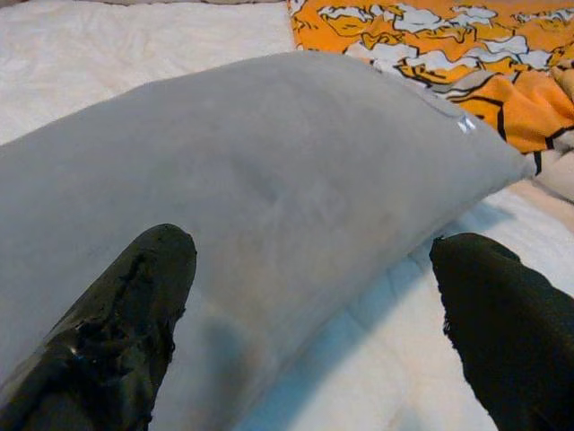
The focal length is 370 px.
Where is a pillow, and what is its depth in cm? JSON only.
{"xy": [268, 180], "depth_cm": 17.6}
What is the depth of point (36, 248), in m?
0.144
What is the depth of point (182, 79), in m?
0.236
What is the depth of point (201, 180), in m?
0.164
